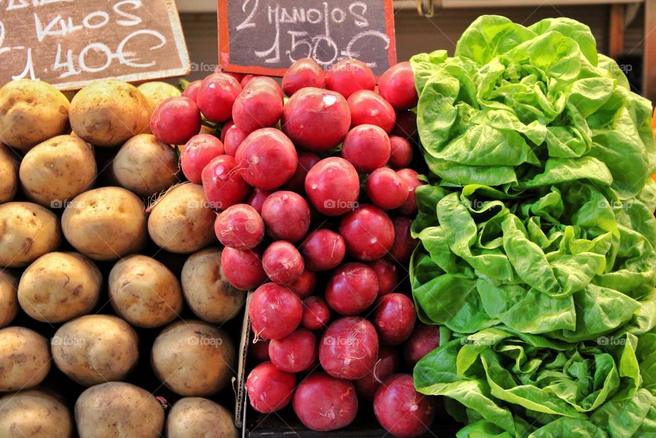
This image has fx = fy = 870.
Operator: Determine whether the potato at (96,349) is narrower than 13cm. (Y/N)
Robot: Y
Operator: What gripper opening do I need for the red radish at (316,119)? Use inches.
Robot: 2.0in
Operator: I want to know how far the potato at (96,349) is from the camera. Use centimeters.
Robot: 75.4cm
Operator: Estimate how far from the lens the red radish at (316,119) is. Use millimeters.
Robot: 714mm
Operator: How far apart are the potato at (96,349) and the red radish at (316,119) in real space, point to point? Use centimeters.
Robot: 27.5cm
